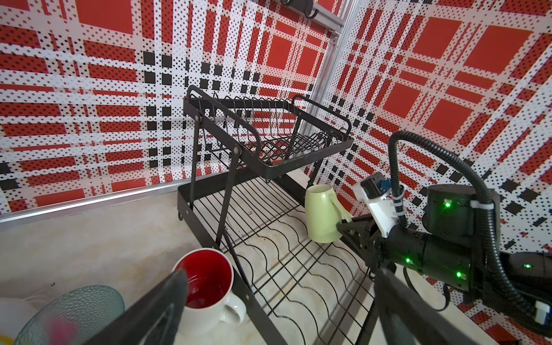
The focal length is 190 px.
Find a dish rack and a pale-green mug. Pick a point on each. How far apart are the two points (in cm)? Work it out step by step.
Dish rack: pixel (302, 285), depth ≈ 38.4 cm
Pale-green mug: pixel (325, 210), depth ≈ 41.5 cm
Gap in the image plane ≈ 14.4 cm
Depth gap = 41.5 − 38.4 = 3.1 cm
Straight-line distance = √(gap in the image plane² + depth gap²) = √(14.4² + 3.1²) = 14.7 cm
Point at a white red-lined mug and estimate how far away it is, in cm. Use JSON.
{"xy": [204, 272], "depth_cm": 31.8}
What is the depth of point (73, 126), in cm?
35.7
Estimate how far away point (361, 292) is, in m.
0.406
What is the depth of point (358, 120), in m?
0.628
